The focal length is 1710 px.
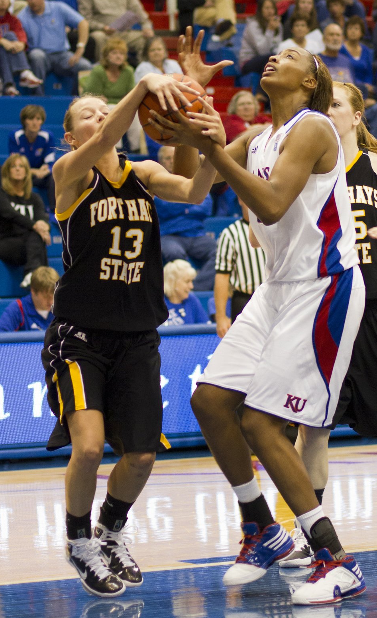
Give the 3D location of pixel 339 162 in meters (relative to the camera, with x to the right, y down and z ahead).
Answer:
(0.58, -0.56, 6.55)

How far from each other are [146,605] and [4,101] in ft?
54.9

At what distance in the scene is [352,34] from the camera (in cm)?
2508

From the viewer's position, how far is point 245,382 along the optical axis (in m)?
6.69

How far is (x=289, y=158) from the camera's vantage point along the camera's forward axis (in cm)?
620

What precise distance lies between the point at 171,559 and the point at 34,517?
77.6 inches

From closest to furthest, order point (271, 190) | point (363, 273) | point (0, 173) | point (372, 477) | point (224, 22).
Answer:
point (271, 190) → point (363, 273) → point (372, 477) → point (0, 173) → point (224, 22)

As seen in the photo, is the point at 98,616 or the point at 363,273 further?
the point at 363,273

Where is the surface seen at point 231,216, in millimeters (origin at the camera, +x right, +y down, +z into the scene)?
(544, -1172, 21657)

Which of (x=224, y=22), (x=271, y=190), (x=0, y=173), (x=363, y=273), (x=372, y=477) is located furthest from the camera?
(x=224, y=22)

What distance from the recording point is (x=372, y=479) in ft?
36.1

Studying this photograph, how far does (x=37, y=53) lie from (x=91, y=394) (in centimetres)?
1654

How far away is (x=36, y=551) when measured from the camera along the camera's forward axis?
8125mm

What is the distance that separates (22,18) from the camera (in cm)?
2247

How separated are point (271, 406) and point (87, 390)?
0.73m

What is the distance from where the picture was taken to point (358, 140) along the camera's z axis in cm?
830

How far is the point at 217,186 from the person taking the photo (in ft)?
69.9

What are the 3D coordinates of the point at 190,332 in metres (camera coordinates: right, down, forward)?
(0.01, 0.18, 13.09)

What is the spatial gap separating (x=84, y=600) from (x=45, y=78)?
58.2 feet

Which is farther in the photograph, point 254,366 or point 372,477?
point 372,477

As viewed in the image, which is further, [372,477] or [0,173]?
[0,173]

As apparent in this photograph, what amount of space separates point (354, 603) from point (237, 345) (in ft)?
3.82

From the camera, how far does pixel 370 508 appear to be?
9.48 m
